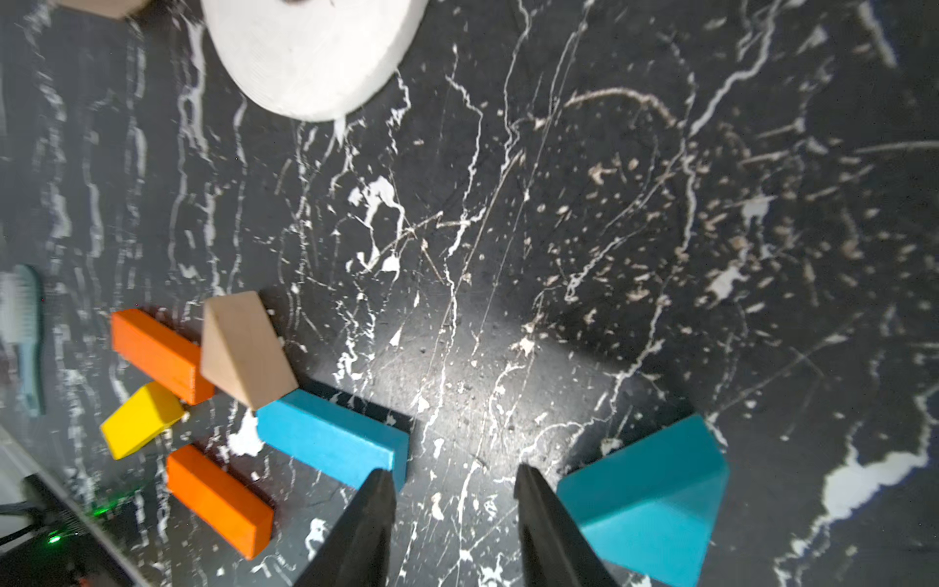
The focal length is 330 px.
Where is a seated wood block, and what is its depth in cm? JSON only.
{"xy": [246, 365], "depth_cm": 16.8}
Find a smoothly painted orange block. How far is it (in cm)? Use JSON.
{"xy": [210, 492], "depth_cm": 21.8}
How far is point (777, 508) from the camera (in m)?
0.11
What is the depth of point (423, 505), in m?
0.17
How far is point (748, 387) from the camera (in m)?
0.11
